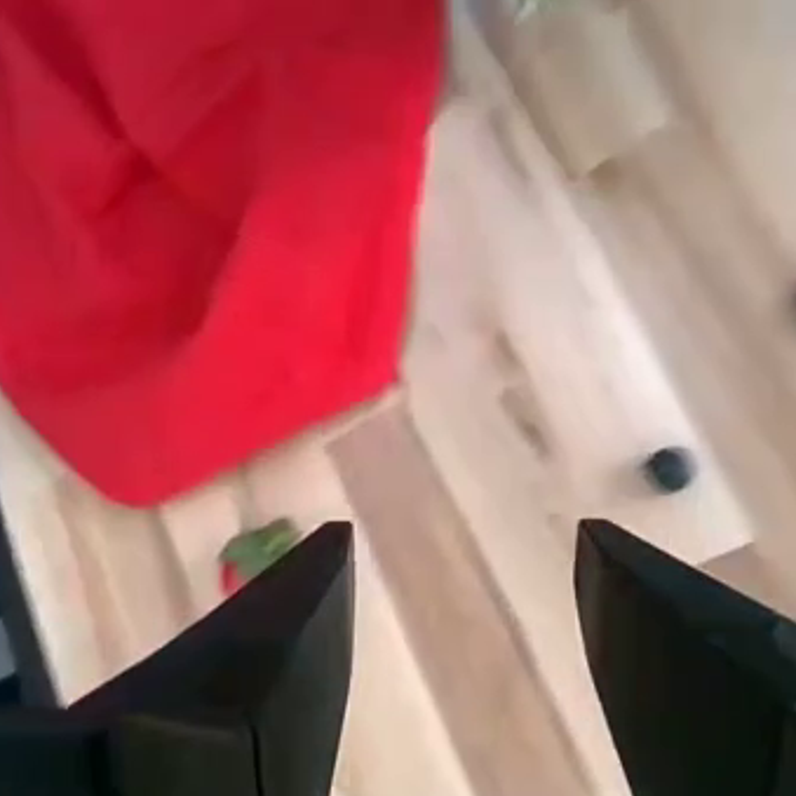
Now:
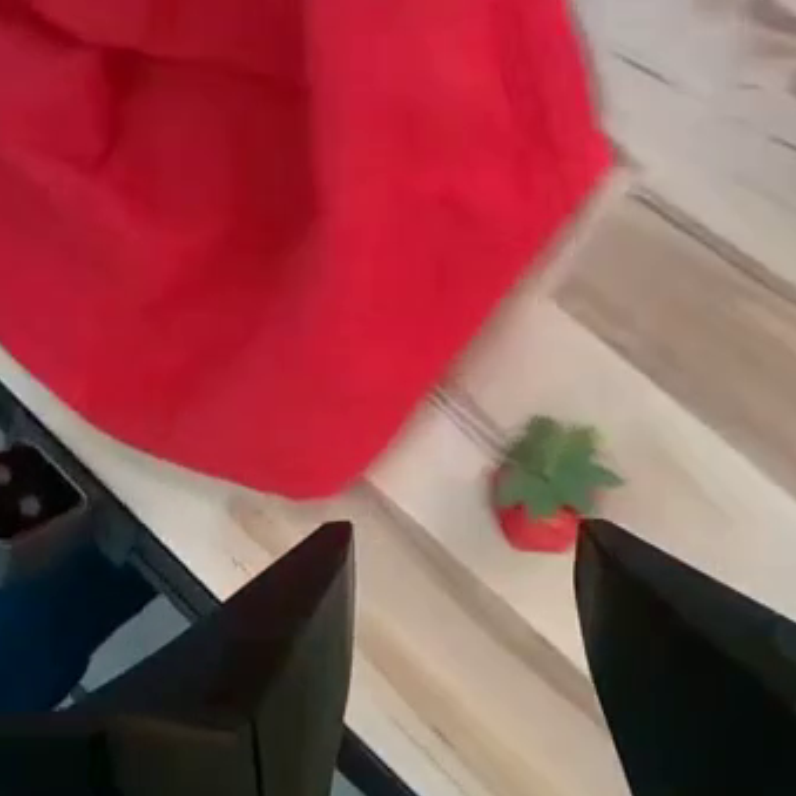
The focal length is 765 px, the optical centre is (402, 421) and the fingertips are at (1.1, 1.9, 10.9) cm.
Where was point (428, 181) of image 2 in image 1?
[276, 343]
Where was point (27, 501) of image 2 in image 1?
out of view
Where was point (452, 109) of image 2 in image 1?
[308, 310]
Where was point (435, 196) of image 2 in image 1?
[277, 353]
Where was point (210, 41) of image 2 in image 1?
[201, 186]
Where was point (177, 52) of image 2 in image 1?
[178, 181]
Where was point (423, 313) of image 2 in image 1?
[240, 417]
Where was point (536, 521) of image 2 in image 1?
[239, 577]
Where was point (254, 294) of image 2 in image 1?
[151, 350]
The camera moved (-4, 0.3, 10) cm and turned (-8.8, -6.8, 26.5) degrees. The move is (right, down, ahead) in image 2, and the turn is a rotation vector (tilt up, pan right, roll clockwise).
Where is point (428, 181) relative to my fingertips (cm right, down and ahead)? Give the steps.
Same point in image 1: (276, 343)
Lens distortion: small
Corrected for the turn = (276, 343) rotated by (8.8, 6.8, -26.5) degrees = (315, 273)
Parallax in x = 315 − 428 = -113 px
Pixels from centre = 315 − 402 = -87 px
Depth = (focal length × move right − pixels from centre × move ahead) ÷ parallax = (765 × (-4) − (-87) × 10) ÷ (-113) = (-3060 − (-870)) ÷ (-113) = -2190 ÷ (-113) = 19.4 cm
Right of the camera = (x − centre x) × depth ÷ focal length = (428 − 402) × 19.4 ÷ 765 = 0.7 cm
Down from the camera = (y − centre y) × depth ÷ focal length = (181 − 421) × 19.4 ÷ 765 = -6.1 cm
From the fingertips = (right, down, depth) − fingertips = (0.7, -6.1, 19.4) − (1.1, 1.9, 10.9) = (-0.4, -8.0, 8.5) cm
Between the fingers? no
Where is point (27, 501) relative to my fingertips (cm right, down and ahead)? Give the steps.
Same point in image 1: out of view, so can't triangulate
Depth ≈ 30.2 cm
Right of the camera ≈ -15.0 cm
Down from the camera ≈ 3.2 cm
From the fingertips = (right, down, depth) − fingertips = (-15.0, 3.2, 30.2) − (1.1, 1.9, 10.9) = (-16.1, 1.3, 19.3) cm
Between the fingers? no
